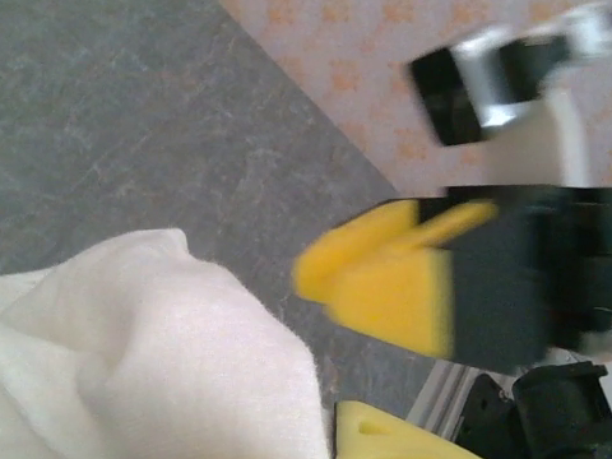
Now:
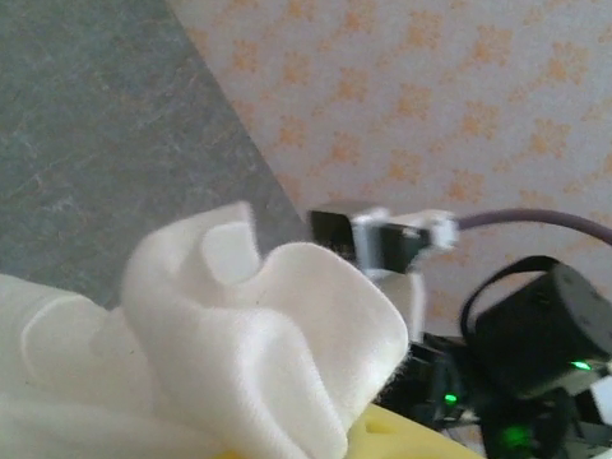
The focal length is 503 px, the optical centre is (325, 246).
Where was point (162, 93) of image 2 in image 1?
[203, 64]
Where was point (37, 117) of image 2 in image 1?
[85, 110]
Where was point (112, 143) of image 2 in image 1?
[163, 121]
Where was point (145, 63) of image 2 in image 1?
[180, 37]
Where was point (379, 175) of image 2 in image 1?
hidden
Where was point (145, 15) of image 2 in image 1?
out of view
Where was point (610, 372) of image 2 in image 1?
moved
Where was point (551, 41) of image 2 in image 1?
out of view
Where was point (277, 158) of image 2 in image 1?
[334, 108]
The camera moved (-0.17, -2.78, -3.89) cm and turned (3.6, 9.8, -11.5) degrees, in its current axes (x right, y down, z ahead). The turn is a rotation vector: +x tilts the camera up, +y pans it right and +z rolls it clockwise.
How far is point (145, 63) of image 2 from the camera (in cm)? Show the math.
Match in image 1: (180, 37)
Lens distortion: small
Corrected for the turn = (180, 37) rotated by (-3.6, -9.8, 11.5) degrees = (131, 28)
Parallax in y = 28 − 63 = -35 px
Pixels from centre = 28 − 246 = -218 px
Depth = (focal length × move down − pixels from centre × move ahead) ÷ parallax = (503 × (-2.78) − (-218) × (-3.89)) ÷ (-35) = (-1398.34 − 848.02) ÷ (-35) = -2246.36 ÷ (-35) = 64.2 cm
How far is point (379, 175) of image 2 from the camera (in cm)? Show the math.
Match in image 1: hidden, so can't triangulate
Estimated depth ≈ 75.0 cm
